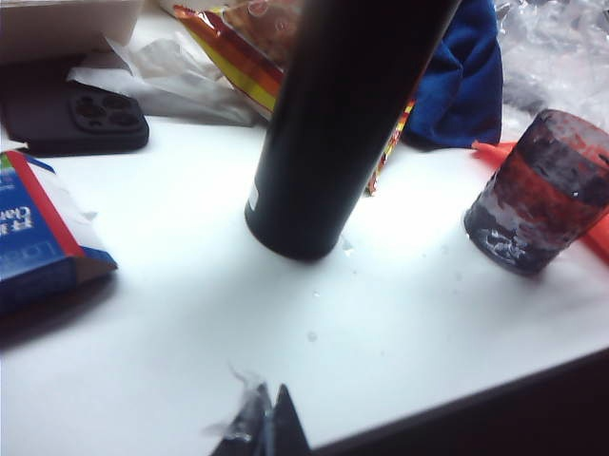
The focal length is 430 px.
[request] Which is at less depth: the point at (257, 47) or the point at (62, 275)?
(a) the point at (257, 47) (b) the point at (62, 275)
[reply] b
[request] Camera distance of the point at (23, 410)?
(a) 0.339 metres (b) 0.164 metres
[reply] b
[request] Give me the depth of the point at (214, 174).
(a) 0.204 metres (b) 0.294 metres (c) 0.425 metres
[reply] b
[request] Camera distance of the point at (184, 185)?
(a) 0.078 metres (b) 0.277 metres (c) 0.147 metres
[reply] b
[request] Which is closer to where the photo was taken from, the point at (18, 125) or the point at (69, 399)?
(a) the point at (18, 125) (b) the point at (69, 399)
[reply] b
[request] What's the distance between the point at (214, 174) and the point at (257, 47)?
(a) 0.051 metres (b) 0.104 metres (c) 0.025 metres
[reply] b
